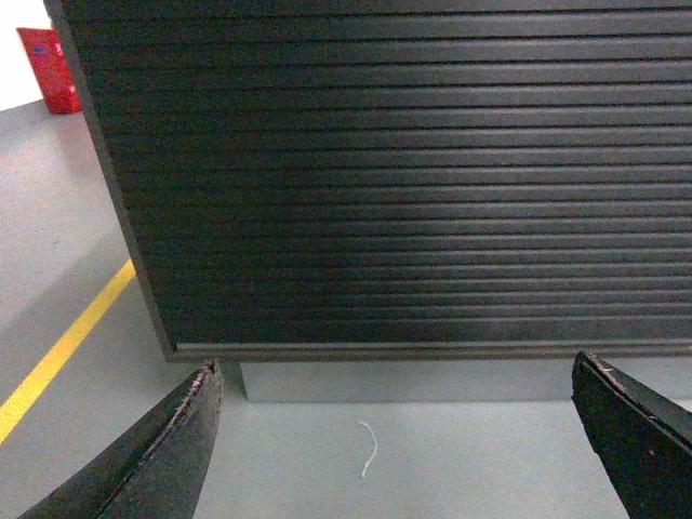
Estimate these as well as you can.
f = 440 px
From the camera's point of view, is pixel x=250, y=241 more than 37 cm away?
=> yes
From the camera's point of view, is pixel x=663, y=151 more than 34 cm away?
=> yes
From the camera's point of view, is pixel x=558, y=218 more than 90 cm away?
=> no
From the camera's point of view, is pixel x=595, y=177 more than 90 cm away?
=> no
